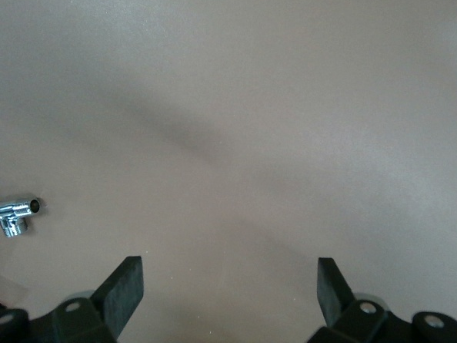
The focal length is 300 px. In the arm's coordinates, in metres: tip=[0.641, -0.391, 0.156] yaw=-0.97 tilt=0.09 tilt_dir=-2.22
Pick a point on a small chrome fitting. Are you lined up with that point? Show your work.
Small chrome fitting: pixel (14, 211)
Spot straight below the gripper: (234, 193)
Gap right in the image: about -0.228 m
Gap up in the image: about -0.009 m
Image right, in the arm's axes = (cos(yaw), sin(yaw)) = (cos(-0.97), sin(-0.97)) = (0.565, -0.825)
Image up, in the arm's axes = (-sin(yaw), cos(yaw)) = (0.825, 0.565)
Move = gap right * image right + gap up * image up = -0.228 * (0.565, -0.825) + (-0.009) * (0.825, 0.565) = (-0.136, 0.183) m
Goal = tip + move = (0.641, -0.391) + (-0.136, 0.183) = (0.505, -0.208) m
Distance to move = sqrt((-0.136)^2 + 0.183^2) = 0.228 m
Lined up (within 0.02 m)? 0.228 >= 0.02, so no
